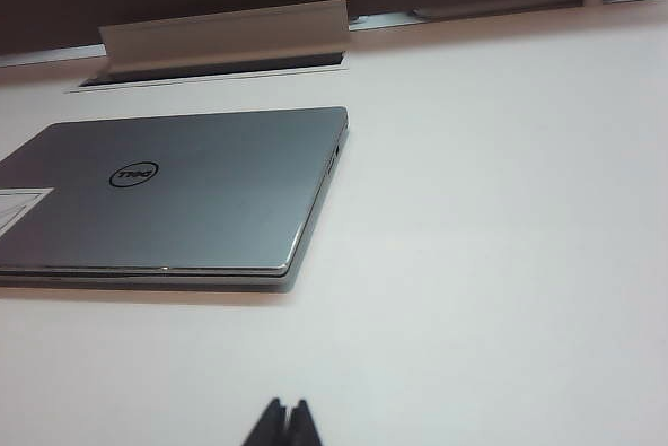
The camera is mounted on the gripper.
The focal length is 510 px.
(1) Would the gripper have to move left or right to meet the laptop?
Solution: left
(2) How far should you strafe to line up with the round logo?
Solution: left: 16.5 centimeters
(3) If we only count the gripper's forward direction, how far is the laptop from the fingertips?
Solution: roughly 26.7 centimeters
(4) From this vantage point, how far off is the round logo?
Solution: roughly 42.9 centimeters
